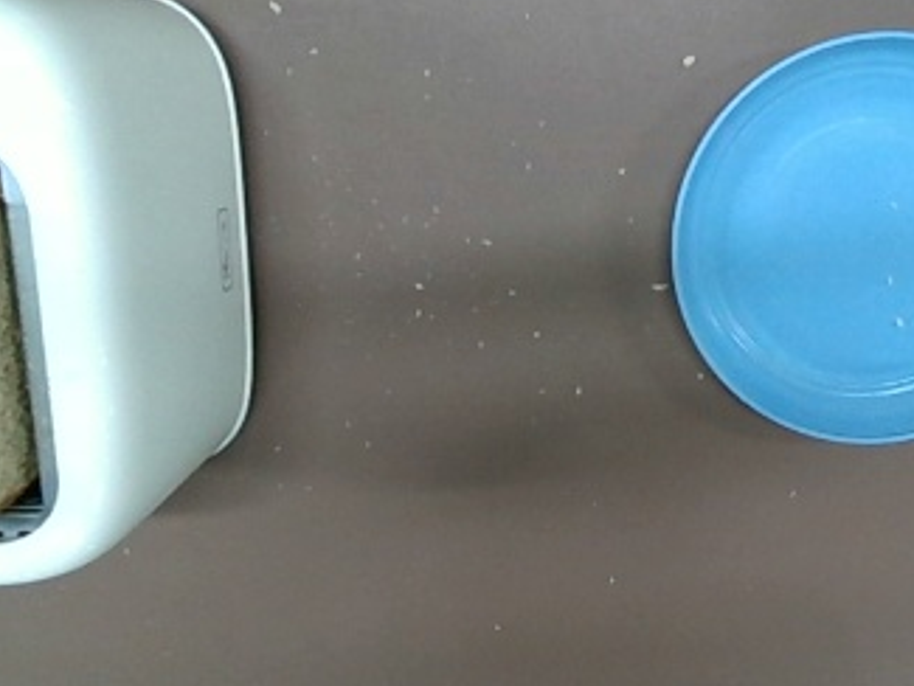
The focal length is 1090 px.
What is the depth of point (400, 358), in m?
0.554
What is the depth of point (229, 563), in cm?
58.0
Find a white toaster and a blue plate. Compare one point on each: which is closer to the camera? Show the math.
White toaster: at (71, 91), depth ≈ 37.5 cm
Blue plate: at (881, 206), depth ≈ 53.1 cm
Compare the depths: 37.5 < 53.1
Closer to the camera: white toaster
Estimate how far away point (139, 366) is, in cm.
41.1
